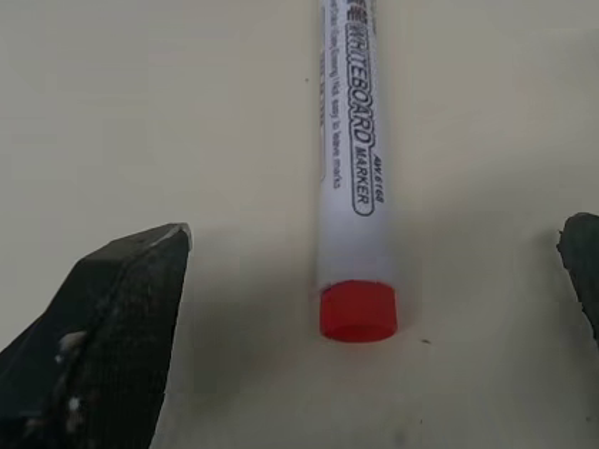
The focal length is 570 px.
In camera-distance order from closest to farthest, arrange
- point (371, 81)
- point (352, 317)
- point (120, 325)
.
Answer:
point (120, 325) → point (352, 317) → point (371, 81)

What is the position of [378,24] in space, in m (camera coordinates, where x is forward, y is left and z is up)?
(0.154, -0.022, 0.056)

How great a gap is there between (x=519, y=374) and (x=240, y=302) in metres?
0.06

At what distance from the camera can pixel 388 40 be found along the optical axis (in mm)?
151

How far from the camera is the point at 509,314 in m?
0.11

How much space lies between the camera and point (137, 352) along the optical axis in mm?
78

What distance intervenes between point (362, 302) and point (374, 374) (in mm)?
17

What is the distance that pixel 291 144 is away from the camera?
13.6cm

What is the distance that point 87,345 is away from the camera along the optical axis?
0.214 ft

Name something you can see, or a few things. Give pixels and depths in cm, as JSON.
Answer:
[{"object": "red marker", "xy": [350, 130], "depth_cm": 11.7}]

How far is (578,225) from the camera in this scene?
3.76 inches

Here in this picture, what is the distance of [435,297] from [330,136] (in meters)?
0.04

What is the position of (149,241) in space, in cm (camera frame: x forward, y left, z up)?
(9.0, 2.3, -0.3)

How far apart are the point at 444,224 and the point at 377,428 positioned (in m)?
0.04

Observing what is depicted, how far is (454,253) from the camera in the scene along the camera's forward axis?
0.12 m

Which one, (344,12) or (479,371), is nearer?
(479,371)

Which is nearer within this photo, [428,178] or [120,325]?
[120,325]

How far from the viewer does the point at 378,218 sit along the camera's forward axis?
108 mm
